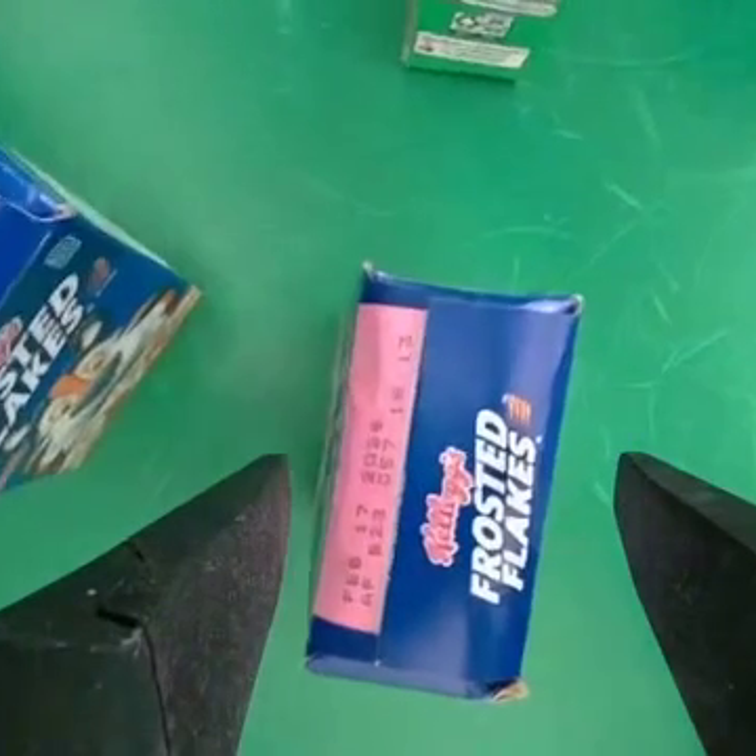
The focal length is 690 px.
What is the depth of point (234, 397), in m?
0.236
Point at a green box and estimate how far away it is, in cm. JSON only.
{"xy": [467, 34], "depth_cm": 21.3}
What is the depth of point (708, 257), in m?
0.252
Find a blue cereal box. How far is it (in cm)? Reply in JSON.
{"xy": [448, 421], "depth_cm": 11.9}
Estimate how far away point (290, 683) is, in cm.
24.0
